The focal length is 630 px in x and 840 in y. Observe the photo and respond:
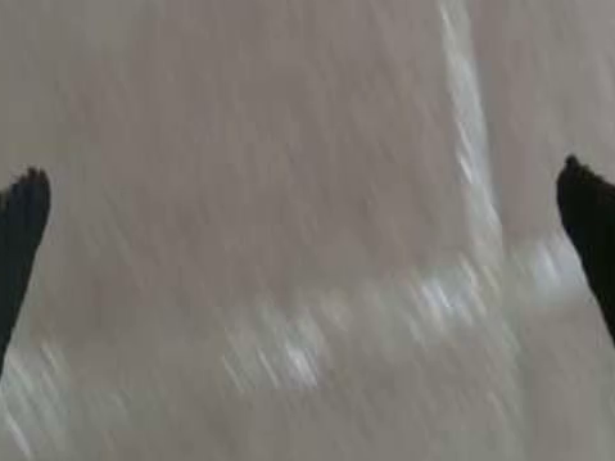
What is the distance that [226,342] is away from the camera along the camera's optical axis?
14.58 inches

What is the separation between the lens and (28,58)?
1.106 ft

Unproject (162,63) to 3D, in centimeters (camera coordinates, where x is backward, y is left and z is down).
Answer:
(-37.0, 8.8, -7.6)

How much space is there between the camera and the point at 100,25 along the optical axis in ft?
1.165

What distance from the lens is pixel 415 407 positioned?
1.427 feet

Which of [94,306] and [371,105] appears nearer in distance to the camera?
[94,306]

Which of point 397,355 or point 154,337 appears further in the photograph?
point 397,355

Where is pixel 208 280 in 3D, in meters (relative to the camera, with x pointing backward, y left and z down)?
(-0.370, 0.059, 0.022)

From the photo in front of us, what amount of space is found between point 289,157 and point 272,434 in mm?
130

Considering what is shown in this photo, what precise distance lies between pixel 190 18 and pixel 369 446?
233 millimetres

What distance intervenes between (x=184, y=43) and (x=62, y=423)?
18.0 centimetres

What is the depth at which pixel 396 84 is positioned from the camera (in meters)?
0.461

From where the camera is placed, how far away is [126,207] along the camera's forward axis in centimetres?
35.3

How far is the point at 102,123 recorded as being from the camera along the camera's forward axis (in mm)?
351

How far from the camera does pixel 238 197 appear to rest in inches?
15.09

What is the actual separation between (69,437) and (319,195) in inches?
7.37

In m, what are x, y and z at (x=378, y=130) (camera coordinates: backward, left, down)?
(-0.446, -0.049, -0.053)

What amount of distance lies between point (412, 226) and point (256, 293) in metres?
0.131

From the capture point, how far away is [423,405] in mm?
439

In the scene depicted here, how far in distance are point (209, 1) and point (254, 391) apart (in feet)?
0.600

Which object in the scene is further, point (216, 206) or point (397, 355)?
point (397, 355)
